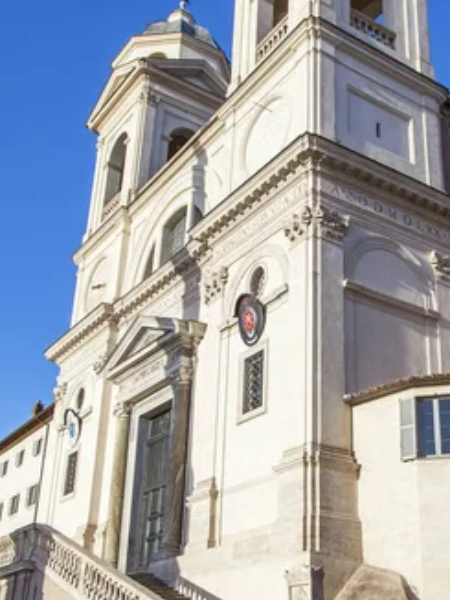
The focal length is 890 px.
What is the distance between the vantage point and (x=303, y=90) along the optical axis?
21977 mm

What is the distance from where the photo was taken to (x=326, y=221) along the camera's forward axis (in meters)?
20.2

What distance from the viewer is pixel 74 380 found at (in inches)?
1249

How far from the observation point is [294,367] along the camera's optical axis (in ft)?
62.7

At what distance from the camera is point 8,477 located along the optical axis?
4158 centimetres

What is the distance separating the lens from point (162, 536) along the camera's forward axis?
916 inches

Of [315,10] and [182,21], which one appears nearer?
[315,10]

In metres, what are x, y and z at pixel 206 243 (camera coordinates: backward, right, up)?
(-24.48, -0.49, 1.56)

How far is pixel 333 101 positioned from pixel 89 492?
13.8m

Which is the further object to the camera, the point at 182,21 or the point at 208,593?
the point at 182,21

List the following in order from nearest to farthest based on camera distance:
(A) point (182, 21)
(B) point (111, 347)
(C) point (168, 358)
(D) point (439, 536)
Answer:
(D) point (439, 536) < (C) point (168, 358) < (B) point (111, 347) < (A) point (182, 21)

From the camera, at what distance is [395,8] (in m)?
25.8

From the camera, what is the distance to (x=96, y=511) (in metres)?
26.9

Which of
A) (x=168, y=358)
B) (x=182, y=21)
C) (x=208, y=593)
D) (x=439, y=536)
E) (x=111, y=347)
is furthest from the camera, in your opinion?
(x=182, y=21)

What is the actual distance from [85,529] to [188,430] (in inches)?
223

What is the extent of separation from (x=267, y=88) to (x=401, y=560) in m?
13.2

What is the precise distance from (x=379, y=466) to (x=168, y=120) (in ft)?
65.2

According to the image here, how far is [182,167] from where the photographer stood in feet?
92.7

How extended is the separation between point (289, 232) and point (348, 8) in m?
7.38

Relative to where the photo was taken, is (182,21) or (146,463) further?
(182,21)

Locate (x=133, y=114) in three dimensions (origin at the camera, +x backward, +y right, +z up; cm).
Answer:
(-3419, -346, 705)

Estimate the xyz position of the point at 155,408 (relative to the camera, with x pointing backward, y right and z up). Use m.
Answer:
(-25.53, -1.97, -3.08)

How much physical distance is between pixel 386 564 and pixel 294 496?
2209 millimetres
